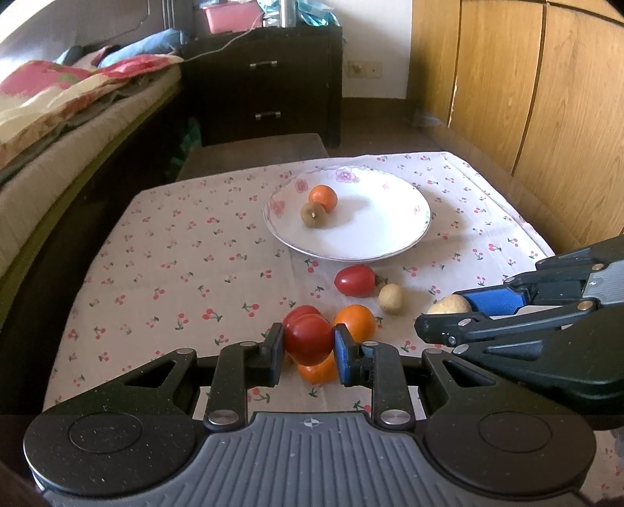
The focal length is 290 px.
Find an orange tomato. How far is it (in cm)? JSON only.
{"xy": [358, 319], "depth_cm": 21.4}
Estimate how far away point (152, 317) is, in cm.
24.9
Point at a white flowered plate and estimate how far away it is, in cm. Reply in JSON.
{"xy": [380, 217], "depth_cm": 34.2}
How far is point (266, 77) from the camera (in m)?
0.860
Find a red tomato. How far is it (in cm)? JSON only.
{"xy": [308, 338], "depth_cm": 14.2}
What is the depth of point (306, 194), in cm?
36.9
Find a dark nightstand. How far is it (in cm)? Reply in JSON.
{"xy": [276, 81], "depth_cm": 87.8}
